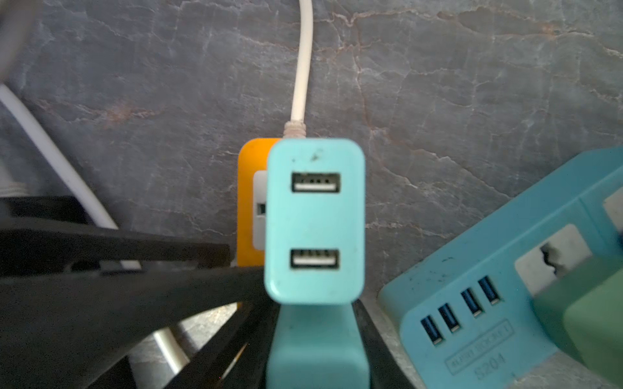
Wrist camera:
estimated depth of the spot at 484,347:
98 mm.
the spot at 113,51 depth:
135 mm.
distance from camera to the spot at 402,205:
131 mm.
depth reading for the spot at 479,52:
136 mm.
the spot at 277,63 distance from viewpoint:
135 mm.
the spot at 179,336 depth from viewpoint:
128 mm.
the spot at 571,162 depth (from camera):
130 mm.
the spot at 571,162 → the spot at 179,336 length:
250 mm.
